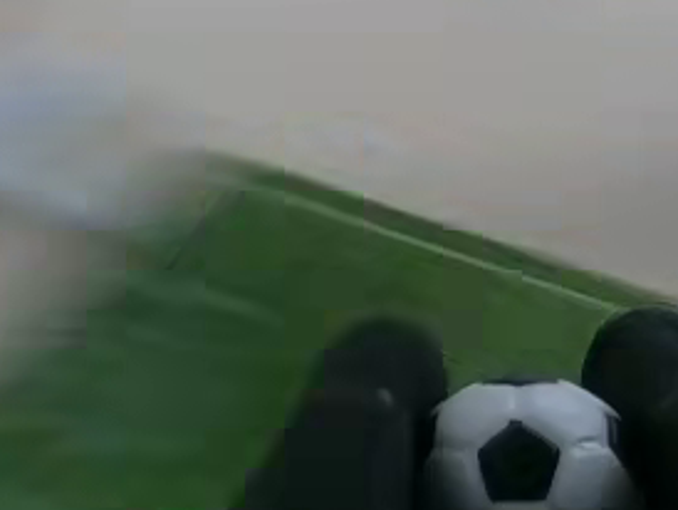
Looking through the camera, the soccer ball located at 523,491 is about 7.5 cm away.
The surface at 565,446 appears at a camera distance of 7.7 cm.
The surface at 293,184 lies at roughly 30.8 cm from the camera.
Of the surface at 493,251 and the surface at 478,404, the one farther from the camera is the surface at 493,251.
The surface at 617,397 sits 8.3 cm from the camera.
